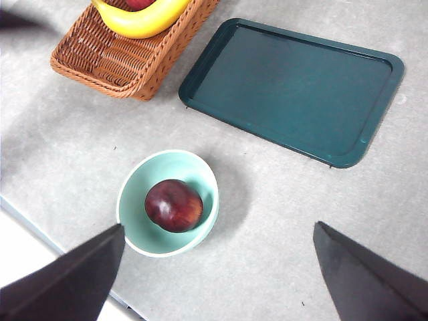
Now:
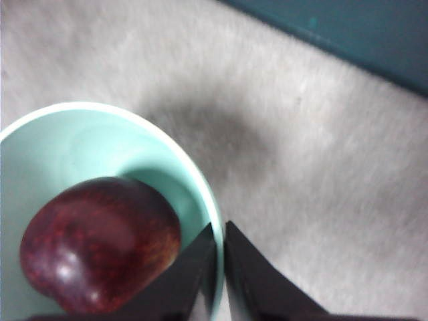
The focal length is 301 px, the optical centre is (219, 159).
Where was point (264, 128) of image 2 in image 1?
[231, 164]
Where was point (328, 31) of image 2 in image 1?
[255, 127]
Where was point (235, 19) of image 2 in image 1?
[220, 123]
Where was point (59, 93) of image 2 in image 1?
[141, 155]
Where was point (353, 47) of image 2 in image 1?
[264, 133]
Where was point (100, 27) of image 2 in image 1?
[163, 127]
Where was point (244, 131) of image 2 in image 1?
[223, 166]
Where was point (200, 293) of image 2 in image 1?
on the gripper
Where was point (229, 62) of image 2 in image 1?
[217, 140]
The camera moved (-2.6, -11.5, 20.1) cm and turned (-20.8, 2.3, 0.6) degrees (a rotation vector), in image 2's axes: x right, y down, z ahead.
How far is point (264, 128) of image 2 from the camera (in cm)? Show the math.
In image 1: (231, 164)
Lens distortion: small
With the camera's turn undone = (231, 164) rotated by (20.8, -2.3, -0.6) degrees = (219, 50)
Parallax in y = 50 - 128 = -78 px
Pixels from centre = 50 - 159 = -109 px
Depth = (focal length * move down - pixels from centre * move ahead) / parallax = (301 * (-11.5) - (-109) * 20.1) / (-78) = (-3461.5 - (-2190.9)) / (-78) = -1270.6 / (-78) = 16.3 cm
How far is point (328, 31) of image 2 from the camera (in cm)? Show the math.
In image 1: (255, 127)
Lens distortion: small
With the camera's turn undone = (255, 127) rotated by (20.8, -2.3, -0.6) degrees = (245, 7)
Parallax in x = 245 - 328 = -83 px
Pixels from centre = 245 - 219 = 26 px
Depth = (focal length * move right - pixels from centre * move ahead) / parallax = (301 * (-2.6) - 26 * 20.1) / (-83) = (-782.6 - 522.6) / (-83) = -1305.2 / (-83) = 15.7 cm
